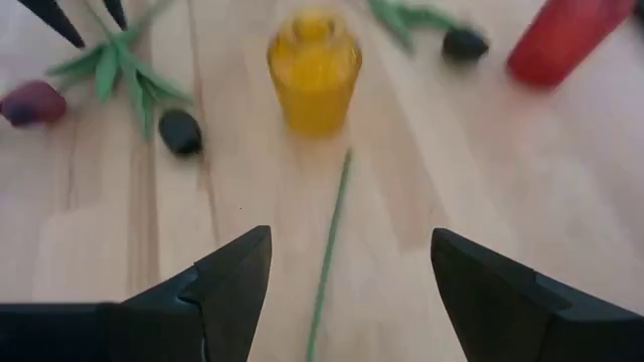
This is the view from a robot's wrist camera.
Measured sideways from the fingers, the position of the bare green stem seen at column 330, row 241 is 0.006 m to the left.
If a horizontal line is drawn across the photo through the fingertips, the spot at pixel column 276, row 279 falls below it.
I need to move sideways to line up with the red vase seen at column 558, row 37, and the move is 0.192 m to the right.
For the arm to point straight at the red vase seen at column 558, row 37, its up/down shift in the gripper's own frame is 0.075 m up.
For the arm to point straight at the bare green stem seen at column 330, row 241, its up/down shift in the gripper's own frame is 0.081 m down.
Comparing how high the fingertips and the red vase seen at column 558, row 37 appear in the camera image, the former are lower.
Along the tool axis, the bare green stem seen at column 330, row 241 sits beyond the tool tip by 0.134 m.
